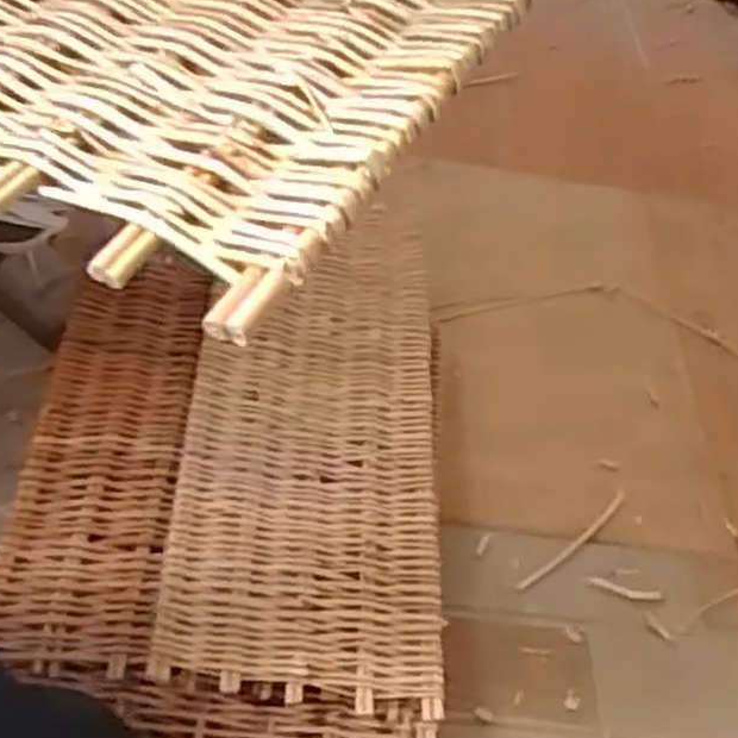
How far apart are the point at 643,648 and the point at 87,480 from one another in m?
0.542

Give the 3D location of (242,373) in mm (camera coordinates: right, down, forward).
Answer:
(-123, 2, 893)

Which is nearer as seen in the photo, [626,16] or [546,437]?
[546,437]

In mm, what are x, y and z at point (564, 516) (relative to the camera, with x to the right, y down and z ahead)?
(204, 150, 994)

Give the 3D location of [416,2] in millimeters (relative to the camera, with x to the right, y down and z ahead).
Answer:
(22, -166, 401)

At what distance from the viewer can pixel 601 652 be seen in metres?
0.913

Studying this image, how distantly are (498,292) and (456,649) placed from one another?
45.5 cm

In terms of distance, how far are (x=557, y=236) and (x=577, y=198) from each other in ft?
0.324

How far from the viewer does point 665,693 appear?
2.951ft

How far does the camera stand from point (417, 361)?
3.117 feet

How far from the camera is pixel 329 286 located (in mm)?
988

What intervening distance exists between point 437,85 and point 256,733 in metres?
0.576

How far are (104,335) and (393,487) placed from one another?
317mm

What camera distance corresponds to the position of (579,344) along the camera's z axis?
1.148m

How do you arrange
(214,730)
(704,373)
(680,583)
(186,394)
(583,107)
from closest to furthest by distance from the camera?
(214,730), (186,394), (680,583), (704,373), (583,107)

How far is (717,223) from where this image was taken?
1357 millimetres

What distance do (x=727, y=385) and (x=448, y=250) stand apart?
0.381 meters

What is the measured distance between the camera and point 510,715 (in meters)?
0.860

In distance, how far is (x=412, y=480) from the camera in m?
0.876

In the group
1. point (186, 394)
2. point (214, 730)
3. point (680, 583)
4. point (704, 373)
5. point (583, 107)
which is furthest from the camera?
point (583, 107)

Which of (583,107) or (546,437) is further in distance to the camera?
(583,107)

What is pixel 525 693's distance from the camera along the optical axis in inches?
34.44

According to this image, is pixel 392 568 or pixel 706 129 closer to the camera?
pixel 392 568
